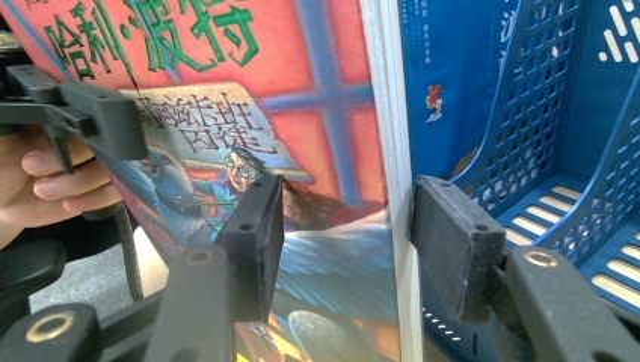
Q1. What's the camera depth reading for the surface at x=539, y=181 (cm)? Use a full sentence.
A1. From the viewpoint of this photo, the surface at x=539, y=181 is 36.6 centimetres away.

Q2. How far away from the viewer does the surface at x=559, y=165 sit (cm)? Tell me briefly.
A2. The depth at the surface at x=559, y=165 is 37.2 centimetres.

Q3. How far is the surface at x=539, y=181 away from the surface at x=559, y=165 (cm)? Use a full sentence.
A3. The estimated distance from the surface at x=559, y=165 to the surface at x=539, y=181 is 3.4 centimetres.

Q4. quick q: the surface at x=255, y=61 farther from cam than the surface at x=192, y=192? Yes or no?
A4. No

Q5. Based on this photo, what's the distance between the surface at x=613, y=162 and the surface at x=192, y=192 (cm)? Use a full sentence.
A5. The distance of the surface at x=613, y=162 from the surface at x=192, y=192 is about 26.9 centimetres.

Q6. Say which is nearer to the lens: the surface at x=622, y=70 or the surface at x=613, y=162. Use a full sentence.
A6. Between the surface at x=622, y=70 and the surface at x=613, y=162, the one more in the foreground is the surface at x=613, y=162.

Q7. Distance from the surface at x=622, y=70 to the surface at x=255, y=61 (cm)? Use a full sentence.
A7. A string stretched from the surface at x=255, y=61 to the surface at x=622, y=70 would measure 35.4 centimetres.

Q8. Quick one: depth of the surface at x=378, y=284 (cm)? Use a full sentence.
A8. The z-distance from the camera to the surface at x=378, y=284 is 11.7 centimetres.

